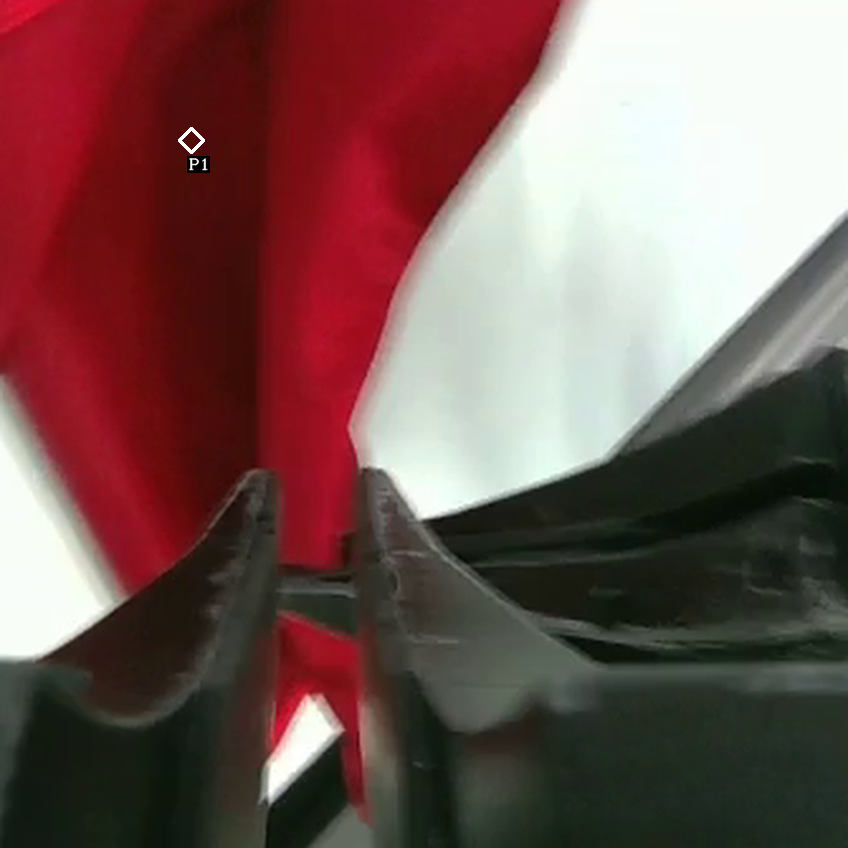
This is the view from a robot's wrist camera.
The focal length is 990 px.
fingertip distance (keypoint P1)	7.8 centimeters.
